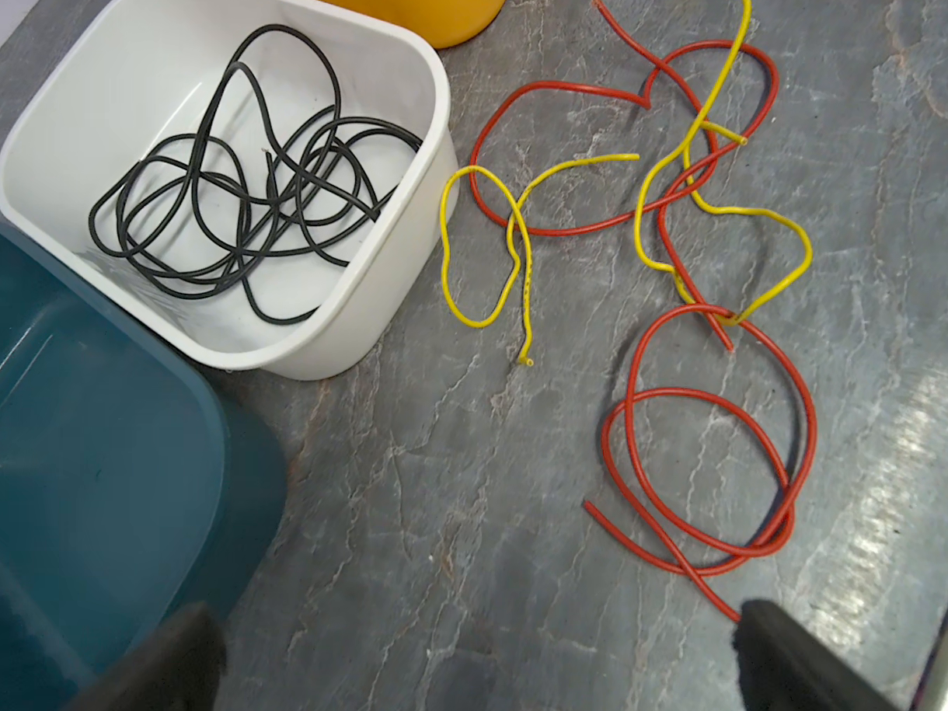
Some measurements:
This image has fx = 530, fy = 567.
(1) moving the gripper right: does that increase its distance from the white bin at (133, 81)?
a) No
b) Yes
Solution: b
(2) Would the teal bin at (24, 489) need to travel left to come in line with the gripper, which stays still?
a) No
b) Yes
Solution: a
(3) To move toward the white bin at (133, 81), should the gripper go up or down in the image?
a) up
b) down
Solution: a
